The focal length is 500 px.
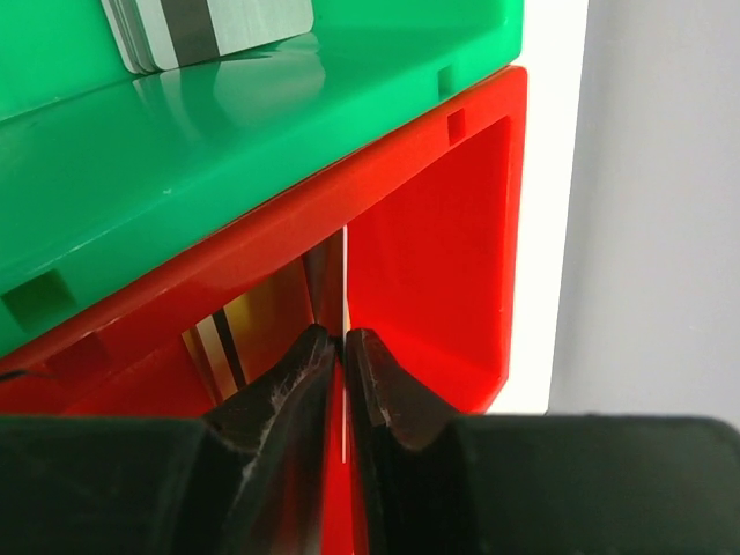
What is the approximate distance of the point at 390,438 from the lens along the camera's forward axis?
6.3cm

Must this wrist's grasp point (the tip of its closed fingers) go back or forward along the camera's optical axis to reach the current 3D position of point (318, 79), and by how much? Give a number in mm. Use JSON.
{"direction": "back", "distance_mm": 46}

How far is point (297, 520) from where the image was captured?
0.251 ft

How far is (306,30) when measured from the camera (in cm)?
15.0

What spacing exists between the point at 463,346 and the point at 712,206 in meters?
0.288

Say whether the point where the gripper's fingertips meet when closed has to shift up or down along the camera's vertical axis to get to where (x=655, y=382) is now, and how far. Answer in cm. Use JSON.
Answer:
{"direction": "down", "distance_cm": 8.0}

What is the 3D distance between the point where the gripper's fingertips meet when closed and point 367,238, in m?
0.052

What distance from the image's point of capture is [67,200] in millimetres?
69

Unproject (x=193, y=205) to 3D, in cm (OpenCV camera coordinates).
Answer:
(-2.6, -1.1, 7.1)

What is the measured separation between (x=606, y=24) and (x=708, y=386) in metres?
0.314

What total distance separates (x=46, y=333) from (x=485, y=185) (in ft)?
0.391

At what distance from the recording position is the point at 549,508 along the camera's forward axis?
0.101 ft

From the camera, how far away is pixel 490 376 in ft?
0.622

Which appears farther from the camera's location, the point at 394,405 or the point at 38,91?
the point at 38,91

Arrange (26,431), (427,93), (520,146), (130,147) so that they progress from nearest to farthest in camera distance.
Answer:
1. (26,431)
2. (130,147)
3. (427,93)
4. (520,146)

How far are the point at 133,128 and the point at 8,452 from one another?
75 mm

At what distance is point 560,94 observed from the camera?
0.337 meters

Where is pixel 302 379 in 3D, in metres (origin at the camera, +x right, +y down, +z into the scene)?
(-0.013, 0.020, 0.097)

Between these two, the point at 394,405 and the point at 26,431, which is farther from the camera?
the point at 394,405

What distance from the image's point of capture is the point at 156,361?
0.161 m

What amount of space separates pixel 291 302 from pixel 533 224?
0.808 ft

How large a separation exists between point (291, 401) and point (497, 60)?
0.094 meters

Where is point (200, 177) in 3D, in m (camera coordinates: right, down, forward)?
(-0.025, -0.015, 0.072)

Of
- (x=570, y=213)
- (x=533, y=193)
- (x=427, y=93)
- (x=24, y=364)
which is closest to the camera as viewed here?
(x=24, y=364)

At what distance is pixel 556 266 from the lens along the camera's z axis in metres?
0.434

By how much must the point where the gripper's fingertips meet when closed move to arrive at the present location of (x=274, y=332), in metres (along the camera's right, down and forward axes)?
(-0.025, 0.002, 0.030)

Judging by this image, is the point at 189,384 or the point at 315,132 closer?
the point at 315,132
